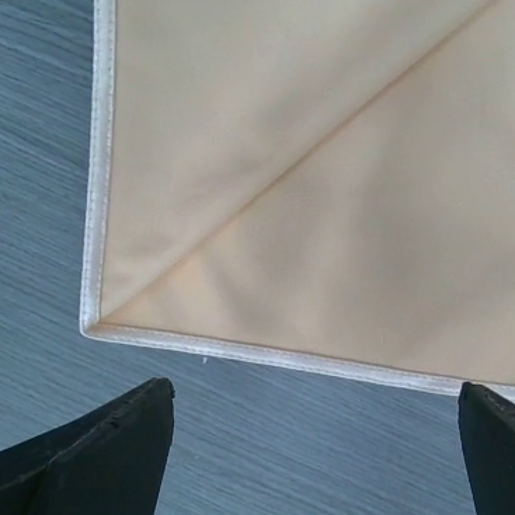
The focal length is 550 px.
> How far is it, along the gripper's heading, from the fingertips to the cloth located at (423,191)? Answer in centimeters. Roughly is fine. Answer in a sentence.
For the fingertips to be even with the cloth located at (423,191), the arm must advance 10 centimeters.
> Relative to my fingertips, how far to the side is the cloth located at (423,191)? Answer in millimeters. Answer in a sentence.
Measured left/right from the fingertips, the cloth located at (423,191) sits 41 millimeters right.
